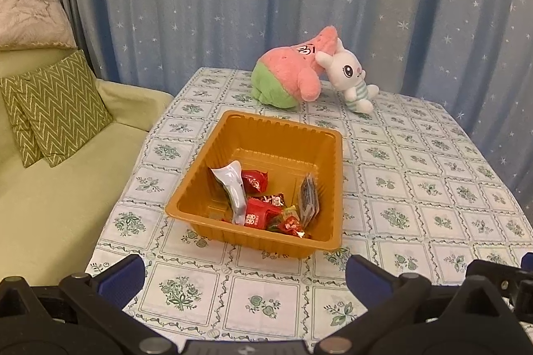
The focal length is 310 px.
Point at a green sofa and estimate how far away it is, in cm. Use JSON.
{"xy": [27, 210], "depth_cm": 82.7}
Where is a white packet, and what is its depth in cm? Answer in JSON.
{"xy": [231, 185], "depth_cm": 43.8}
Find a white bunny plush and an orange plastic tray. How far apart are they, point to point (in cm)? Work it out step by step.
White bunny plush: pixel (349, 76), depth ≈ 65.1 cm
Orange plastic tray: pixel (274, 127), depth ≈ 53.8 cm
Gap in the image plane ≈ 23.8 cm
Depth gap = 65.1 - 53.8 = 11.3 cm
Distance = sqrt(gap in the image plane^2 + depth gap^2) = sqrt(23.8^2 + 11.3^2) = 26.3 cm
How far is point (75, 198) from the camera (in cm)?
89.9
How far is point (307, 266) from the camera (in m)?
0.385
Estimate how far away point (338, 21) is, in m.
0.855
